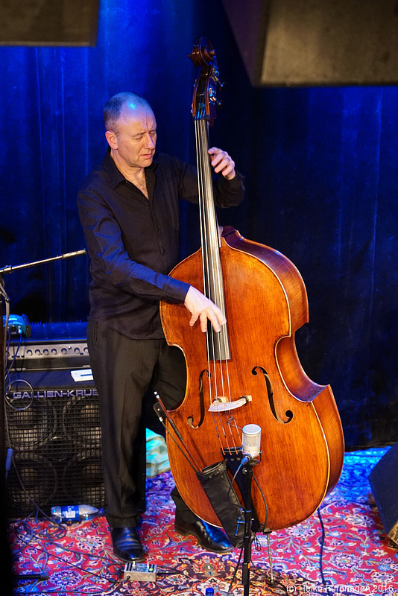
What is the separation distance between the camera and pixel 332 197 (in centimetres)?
364

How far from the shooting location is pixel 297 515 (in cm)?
227

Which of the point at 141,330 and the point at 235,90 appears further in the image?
the point at 235,90

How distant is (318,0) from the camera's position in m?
3.17

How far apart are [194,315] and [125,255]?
0.36 meters

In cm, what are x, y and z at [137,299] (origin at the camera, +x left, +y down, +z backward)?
(24, 0, -261)

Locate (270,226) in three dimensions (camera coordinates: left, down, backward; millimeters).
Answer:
(-398, -398, -3633)

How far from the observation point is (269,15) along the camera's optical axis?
3.19 meters

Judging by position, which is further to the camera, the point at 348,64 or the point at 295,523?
the point at 348,64

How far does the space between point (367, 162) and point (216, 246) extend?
1.66 m

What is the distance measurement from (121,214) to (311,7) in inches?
59.2

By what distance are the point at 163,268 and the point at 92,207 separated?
37 centimetres

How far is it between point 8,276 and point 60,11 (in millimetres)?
1351

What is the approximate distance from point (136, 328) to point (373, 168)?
178cm

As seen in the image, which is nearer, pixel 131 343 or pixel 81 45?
pixel 131 343

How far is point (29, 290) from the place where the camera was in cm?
353

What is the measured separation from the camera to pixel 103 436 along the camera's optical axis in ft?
8.98

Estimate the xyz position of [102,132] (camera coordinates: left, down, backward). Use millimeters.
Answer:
(506, -865, -3443)

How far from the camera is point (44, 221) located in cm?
346

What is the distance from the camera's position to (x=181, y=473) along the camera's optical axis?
2463 mm

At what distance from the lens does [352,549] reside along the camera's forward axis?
277 centimetres
